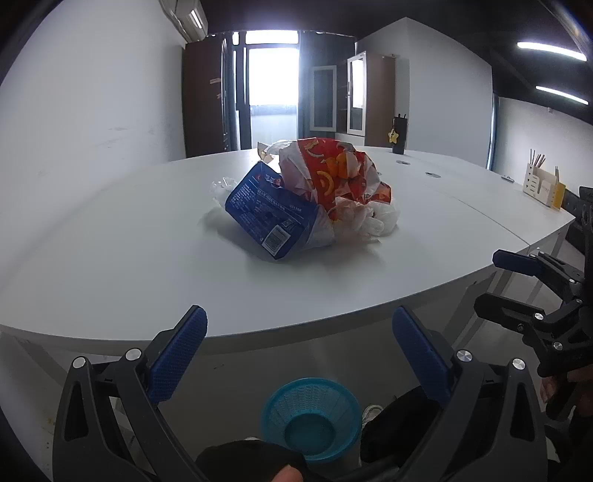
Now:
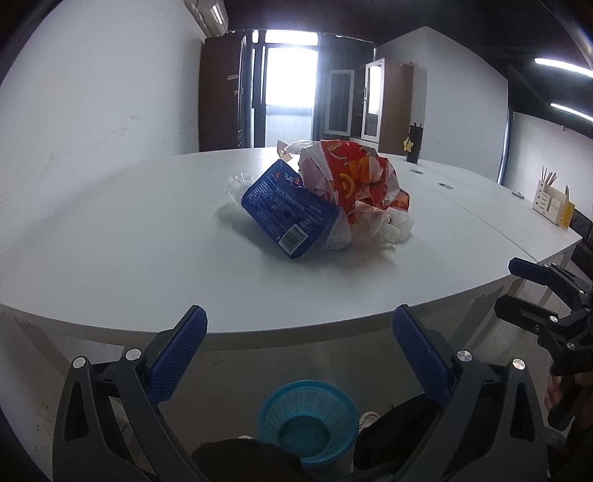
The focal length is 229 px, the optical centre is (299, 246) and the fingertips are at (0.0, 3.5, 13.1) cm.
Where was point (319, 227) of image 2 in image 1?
[300, 226]
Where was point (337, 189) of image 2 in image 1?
[316, 187]
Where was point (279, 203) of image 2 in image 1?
[261, 205]
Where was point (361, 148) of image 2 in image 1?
[338, 145]
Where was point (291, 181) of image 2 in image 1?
[272, 182]
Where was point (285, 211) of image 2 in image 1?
[267, 212]
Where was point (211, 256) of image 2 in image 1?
[198, 261]
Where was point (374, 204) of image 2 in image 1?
[355, 199]
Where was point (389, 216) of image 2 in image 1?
[372, 209]
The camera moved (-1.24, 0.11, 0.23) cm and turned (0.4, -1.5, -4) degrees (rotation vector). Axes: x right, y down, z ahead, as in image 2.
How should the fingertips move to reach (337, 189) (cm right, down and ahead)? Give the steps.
Match in image 1: (316, 187)
Lens distortion: too large to triangulate
Depth by eye ≈ 24.3 cm
Right of the camera ≈ 4.2 cm
Down from the camera ≈ -6.2 cm
From the fingertips = (right, down, depth) - fingertips = (4.2, -6.2, 24.3) - (0.0, 3.5, 13.1) = (4.2, -9.7, 11.2) cm
Between the fingers? no
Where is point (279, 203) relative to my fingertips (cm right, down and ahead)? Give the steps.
Match in image 1: (261, 205)
Lens distortion: small
With the camera's turn undone = (261, 205) rotated by (-0.4, 1.5, 4) degrees = (270, 204)
Shift in x = 270 - 279 = -9 px, too small to triangulate
Depth by eye ≈ 30.2 cm
Right of the camera = (x - centre x) × depth / focal length = (279 - 299) × 30.2 / 229 = -2.6 cm
Down from the camera = (y - centre y) × depth / focal length = (203 - 246) × 30.2 / 229 = -5.7 cm
From the fingertips = (right, down, depth) - fingertips = (-2.6, -5.7, 30.2) - (0.0, 3.5, 13.1) = (-2.6, -9.2, 17.1) cm
Between the fingers? no
